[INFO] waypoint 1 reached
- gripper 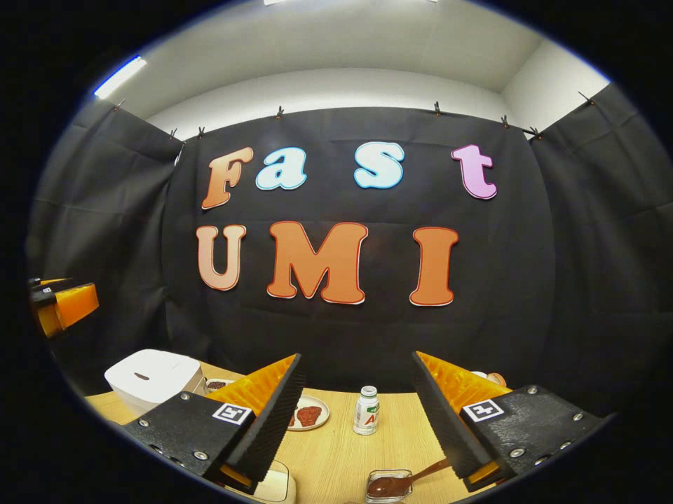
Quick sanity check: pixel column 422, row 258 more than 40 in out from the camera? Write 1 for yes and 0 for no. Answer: 0
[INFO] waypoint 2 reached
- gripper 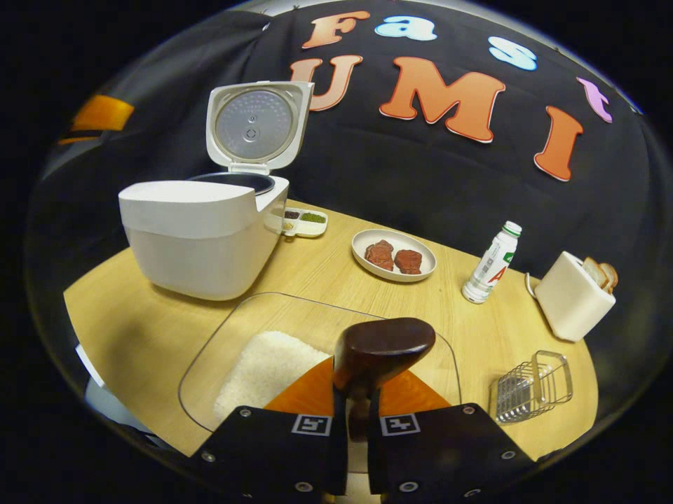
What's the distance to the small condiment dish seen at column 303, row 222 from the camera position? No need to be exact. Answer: About 24 in.
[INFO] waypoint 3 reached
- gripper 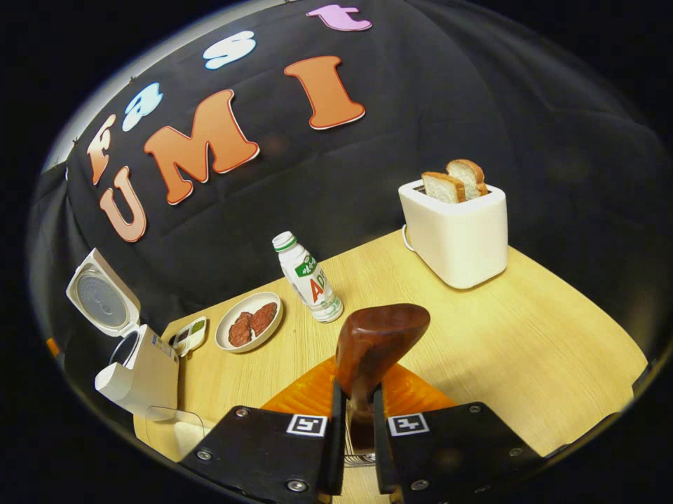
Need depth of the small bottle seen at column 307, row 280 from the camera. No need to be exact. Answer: About 14 in.
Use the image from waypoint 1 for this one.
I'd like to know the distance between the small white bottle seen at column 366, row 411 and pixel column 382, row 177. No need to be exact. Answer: About 32 in.
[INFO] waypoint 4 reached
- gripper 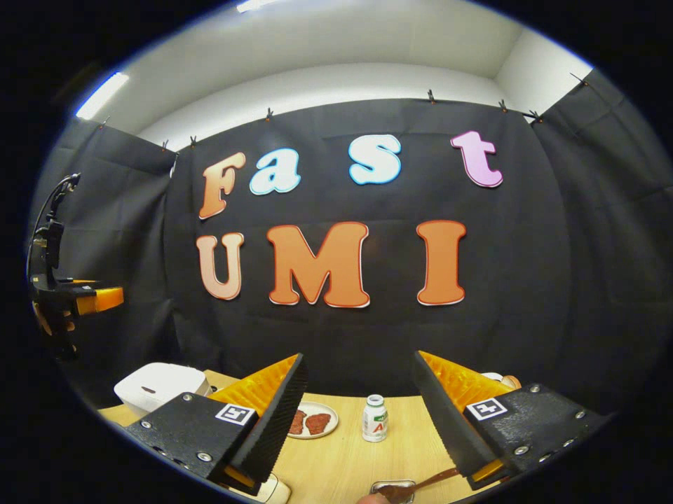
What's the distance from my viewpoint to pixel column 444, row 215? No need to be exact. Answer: About 26 in.
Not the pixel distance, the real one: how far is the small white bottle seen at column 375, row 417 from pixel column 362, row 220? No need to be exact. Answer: About 25 in.
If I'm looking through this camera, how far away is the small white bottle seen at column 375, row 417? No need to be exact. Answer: About 14 in.
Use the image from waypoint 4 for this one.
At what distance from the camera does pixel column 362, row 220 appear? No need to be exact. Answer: About 29 in.
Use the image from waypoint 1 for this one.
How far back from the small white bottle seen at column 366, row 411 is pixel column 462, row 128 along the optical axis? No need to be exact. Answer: About 15 in.
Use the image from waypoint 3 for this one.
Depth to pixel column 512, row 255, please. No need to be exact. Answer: About 13 in.
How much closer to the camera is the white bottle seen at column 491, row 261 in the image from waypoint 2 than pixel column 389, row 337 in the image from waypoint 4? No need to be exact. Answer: 13 in.
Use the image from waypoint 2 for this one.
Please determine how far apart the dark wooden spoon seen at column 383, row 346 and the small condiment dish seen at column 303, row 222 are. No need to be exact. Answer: About 22 in.
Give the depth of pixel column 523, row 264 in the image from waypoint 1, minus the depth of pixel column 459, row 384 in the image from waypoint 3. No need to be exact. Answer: 18 in.
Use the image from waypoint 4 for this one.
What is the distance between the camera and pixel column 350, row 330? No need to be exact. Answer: About 28 in.
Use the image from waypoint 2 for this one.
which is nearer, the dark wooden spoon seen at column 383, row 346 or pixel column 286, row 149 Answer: The dark wooden spoon seen at column 383, row 346.
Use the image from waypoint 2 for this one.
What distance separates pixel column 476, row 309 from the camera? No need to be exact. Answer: About 15 in.
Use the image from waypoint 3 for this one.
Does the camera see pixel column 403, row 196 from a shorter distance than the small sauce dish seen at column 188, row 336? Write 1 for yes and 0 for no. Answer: 1
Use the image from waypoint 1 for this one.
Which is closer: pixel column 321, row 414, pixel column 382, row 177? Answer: Pixel column 321, row 414.
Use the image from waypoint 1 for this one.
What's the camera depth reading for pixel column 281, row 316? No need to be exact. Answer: About 31 in.
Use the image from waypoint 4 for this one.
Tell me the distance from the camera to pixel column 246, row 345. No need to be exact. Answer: About 31 in.
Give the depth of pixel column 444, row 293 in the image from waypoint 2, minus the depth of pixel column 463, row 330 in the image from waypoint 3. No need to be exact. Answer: 6 in.
